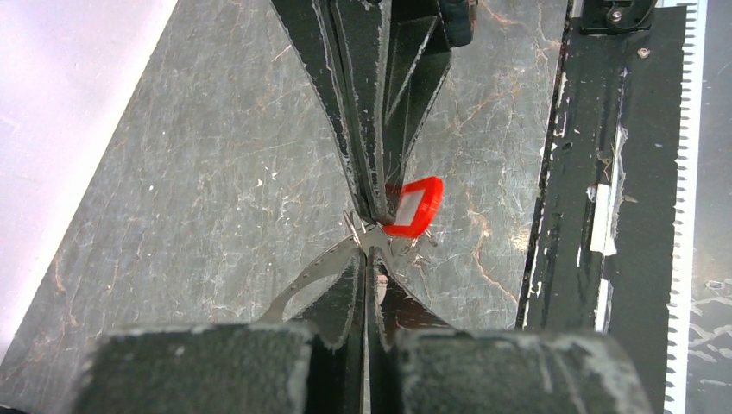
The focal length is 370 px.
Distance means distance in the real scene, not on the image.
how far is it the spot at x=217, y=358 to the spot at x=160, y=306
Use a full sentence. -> Taking depth into account, the spot at x=217, y=358 and the spot at x=160, y=306 are 55.4 cm apart.
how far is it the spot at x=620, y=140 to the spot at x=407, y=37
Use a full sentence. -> Taking depth into account, the spot at x=620, y=140 and the spot at x=407, y=37 are 33.8 cm apart.
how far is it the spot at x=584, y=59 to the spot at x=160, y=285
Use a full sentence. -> Taking depth into account, the spot at x=584, y=59 and the spot at x=160, y=285 are 60.8 cm apart.
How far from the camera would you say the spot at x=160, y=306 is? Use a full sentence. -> The spot at x=160, y=306 appears at a camera distance of 49.9 cm.
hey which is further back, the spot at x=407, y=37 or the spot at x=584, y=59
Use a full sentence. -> Seen from the camera, of the spot at x=407, y=37 and the spot at x=584, y=59 the further one is the spot at x=584, y=59.
